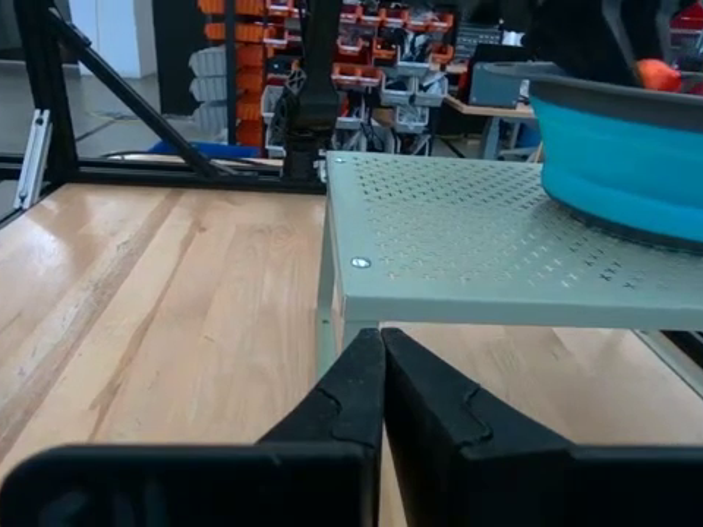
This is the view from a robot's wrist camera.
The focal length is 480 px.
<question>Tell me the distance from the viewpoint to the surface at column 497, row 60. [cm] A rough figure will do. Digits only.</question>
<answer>225</answer>
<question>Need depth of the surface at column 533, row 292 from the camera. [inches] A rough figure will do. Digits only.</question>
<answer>8</answer>
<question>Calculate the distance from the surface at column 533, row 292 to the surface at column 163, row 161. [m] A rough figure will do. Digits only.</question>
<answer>0.70</answer>
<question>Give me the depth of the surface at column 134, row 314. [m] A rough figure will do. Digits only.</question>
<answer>0.42</answer>
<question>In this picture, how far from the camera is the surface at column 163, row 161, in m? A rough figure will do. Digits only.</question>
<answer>0.76</answer>
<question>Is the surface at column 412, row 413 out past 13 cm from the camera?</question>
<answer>No.</answer>
